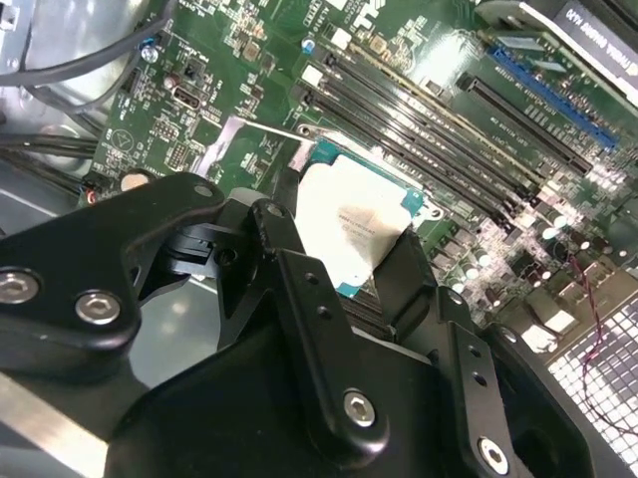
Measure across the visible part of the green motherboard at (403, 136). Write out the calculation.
True size ≈ 28.8 cm
Edges: (146, 53), (619, 207)
Size in the image = √((619 - 146)² + (207 - 53)²) = 497 px
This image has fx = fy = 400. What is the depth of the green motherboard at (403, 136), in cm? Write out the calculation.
Distance from the camera = focal length · true size / size in the image = 400 · 28.8 / 497 = 23.2 cm
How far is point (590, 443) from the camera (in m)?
0.084
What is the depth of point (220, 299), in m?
0.107
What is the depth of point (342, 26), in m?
0.195
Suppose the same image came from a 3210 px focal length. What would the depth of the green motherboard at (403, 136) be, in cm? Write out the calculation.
Distance from the camera = focal length · true size / size in the image = 3210 · 28.8 / 497 = 186.0 cm
